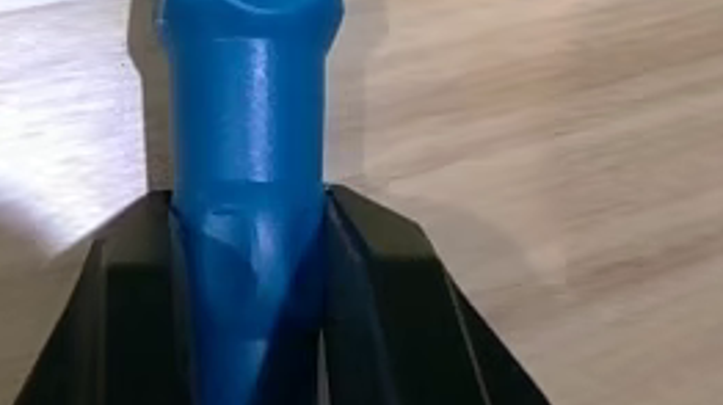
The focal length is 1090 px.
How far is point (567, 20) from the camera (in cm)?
16.1
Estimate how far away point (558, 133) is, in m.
0.16
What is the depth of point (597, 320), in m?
0.16
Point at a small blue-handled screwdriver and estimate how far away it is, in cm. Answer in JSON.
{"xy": [252, 59], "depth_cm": 11.7}
